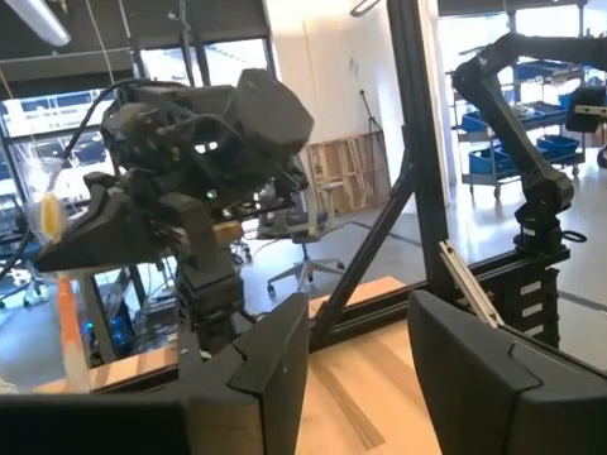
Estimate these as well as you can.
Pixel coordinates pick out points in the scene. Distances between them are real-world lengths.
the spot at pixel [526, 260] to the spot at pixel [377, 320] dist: 30.1 cm.
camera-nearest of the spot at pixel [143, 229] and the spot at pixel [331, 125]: The spot at pixel [143, 229].
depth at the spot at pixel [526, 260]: 70.1 cm.
